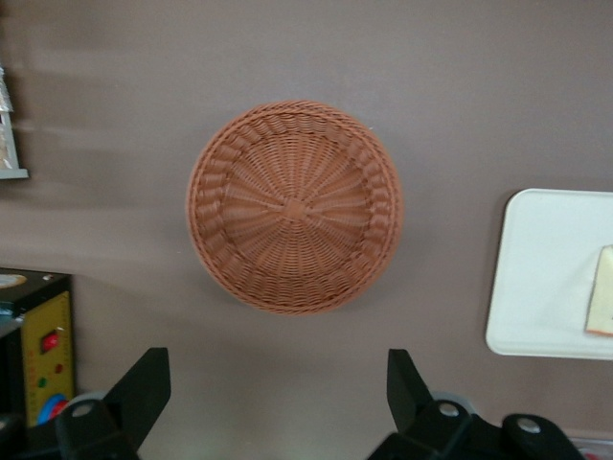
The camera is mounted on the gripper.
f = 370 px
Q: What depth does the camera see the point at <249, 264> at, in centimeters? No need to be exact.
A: Somewhere near 56 centimeters.
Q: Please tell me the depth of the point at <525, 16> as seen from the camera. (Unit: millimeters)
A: Approximately 503 millimeters.
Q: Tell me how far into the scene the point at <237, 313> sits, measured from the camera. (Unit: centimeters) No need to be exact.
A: It's roughly 60 centimeters from the lens.
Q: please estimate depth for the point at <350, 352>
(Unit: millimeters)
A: That's 606 millimeters.
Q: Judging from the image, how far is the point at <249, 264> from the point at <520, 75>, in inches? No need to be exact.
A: Approximately 19 inches.
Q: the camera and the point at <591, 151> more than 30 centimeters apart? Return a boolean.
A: true
